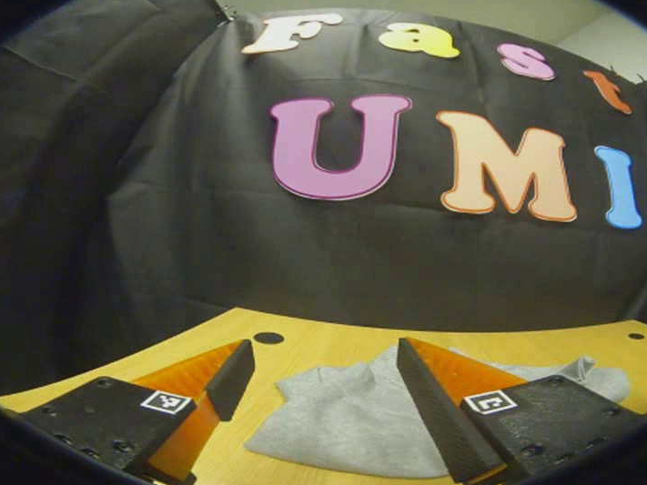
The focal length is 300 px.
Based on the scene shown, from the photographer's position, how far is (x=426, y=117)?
522 millimetres

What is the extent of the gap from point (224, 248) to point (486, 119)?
648mm

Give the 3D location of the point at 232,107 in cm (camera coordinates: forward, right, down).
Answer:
(56.6, -20.6, -34.1)

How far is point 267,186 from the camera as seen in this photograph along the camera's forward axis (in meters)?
0.57

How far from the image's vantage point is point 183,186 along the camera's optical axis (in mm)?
589

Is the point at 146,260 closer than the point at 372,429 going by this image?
No

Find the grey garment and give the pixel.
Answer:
(340, 425)

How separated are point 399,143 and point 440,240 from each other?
9.14 inches

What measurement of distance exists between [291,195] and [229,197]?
133mm

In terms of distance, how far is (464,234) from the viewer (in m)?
0.53

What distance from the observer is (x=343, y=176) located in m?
0.54

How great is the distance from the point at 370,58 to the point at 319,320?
26.21 inches

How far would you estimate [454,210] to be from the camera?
1.704ft

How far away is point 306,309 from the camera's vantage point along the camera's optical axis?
57.5 centimetres

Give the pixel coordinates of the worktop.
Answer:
(331, 337)

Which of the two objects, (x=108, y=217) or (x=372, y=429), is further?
(x=108, y=217)

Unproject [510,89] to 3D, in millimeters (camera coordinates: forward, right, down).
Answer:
(496, 444, -410)

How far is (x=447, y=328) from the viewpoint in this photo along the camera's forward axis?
0.55 metres
